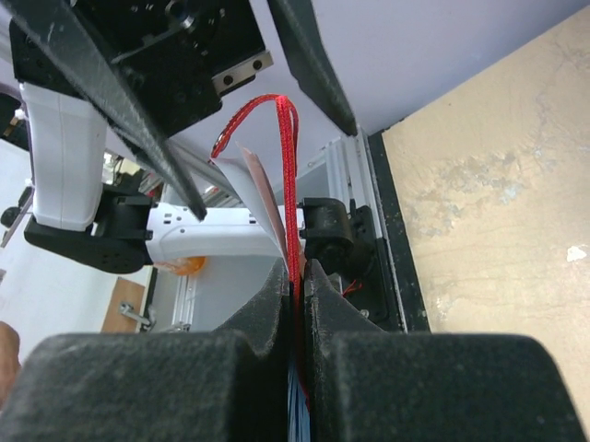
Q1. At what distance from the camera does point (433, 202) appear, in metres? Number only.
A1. 0.538

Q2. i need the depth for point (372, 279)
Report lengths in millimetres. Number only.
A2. 540

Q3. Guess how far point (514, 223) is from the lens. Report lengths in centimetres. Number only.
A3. 44.5

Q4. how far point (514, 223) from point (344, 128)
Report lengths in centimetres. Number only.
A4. 36.6

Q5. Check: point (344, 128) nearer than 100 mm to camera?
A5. No.

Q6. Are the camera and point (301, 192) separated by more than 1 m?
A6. No.

